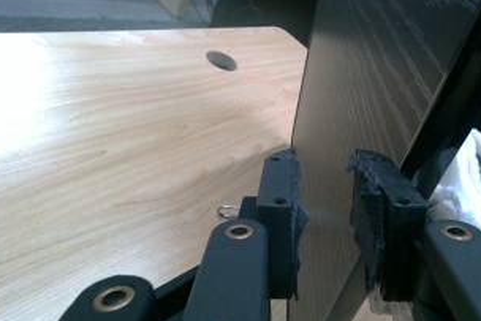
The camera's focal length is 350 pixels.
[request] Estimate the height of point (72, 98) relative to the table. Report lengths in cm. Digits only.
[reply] 0.0
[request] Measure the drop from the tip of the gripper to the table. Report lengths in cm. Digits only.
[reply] 19.5
